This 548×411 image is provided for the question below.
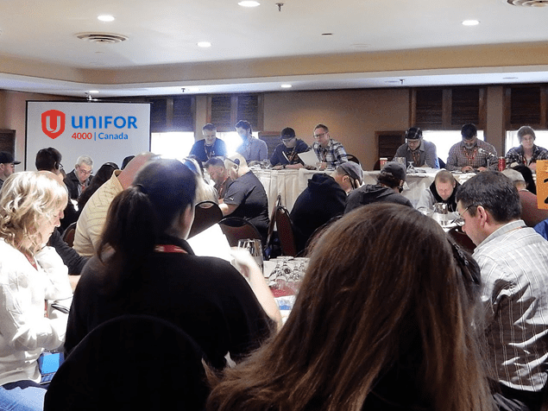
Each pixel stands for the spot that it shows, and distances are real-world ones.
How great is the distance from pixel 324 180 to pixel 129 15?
10.9 ft

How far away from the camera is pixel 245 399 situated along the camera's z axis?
0.91 m

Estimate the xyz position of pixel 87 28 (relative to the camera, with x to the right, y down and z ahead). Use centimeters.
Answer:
(-224, -213, 826)

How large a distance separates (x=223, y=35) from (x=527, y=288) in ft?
23.1

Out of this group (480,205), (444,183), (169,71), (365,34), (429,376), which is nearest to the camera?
(429,376)

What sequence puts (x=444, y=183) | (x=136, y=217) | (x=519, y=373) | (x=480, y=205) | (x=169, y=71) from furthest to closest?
(x=169, y=71)
(x=444, y=183)
(x=480, y=205)
(x=519, y=373)
(x=136, y=217)

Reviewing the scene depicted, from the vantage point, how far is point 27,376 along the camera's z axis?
2.13 metres

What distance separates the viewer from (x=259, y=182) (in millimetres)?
6607

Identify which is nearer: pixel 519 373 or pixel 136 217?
pixel 136 217

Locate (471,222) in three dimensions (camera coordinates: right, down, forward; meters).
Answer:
(0.77, 0.07, 2.65)

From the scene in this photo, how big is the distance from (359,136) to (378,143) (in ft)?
1.18

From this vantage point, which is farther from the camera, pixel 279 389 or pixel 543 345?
pixel 543 345

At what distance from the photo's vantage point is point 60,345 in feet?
7.04

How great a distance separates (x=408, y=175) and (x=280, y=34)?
8.44 feet

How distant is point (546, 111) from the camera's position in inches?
432

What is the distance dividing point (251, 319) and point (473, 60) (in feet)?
28.7

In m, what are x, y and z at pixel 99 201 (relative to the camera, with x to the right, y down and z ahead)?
(-0.86, -0.02, 3.38)

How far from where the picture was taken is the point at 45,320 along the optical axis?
2.13 m

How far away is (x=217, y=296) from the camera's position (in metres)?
1.49

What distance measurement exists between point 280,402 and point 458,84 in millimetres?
10862

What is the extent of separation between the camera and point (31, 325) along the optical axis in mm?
2052

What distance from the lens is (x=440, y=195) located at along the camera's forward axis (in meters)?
6.63

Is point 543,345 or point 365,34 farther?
point 365,34
